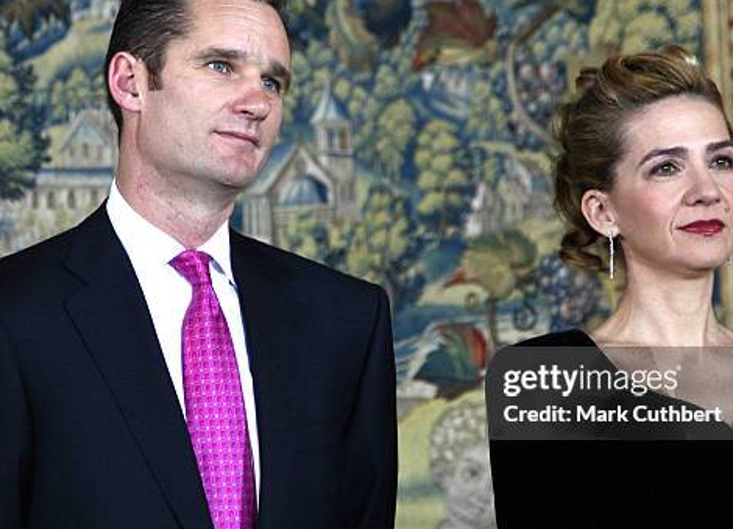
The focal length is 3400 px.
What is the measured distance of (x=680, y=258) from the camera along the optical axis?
5335mm

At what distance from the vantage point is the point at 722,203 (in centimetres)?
528

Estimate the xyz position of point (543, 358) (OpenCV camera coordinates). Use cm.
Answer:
(29, 15, 552)

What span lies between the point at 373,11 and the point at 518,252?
2.27 feet

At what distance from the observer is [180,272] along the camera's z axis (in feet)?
16.3

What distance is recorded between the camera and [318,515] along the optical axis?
4.88 m

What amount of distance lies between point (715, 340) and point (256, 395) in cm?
96

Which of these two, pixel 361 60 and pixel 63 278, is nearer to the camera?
pixel 63 278

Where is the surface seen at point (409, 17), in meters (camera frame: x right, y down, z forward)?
(0.11, -0.61, 8.38)

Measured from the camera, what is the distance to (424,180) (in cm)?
833

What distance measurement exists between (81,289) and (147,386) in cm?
19

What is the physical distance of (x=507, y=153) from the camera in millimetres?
8358

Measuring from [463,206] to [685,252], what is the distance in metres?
3.03

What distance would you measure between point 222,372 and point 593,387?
756 mm

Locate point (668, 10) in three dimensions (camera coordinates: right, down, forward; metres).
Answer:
(0.74, -0.63, 8.38)

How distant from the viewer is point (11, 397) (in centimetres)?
461

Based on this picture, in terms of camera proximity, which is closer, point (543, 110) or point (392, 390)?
point (392, 390)

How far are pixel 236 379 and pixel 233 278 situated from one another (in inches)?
10.4

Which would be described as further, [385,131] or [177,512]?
[385,131]

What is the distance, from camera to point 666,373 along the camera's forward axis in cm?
539

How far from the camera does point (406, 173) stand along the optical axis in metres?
8.33
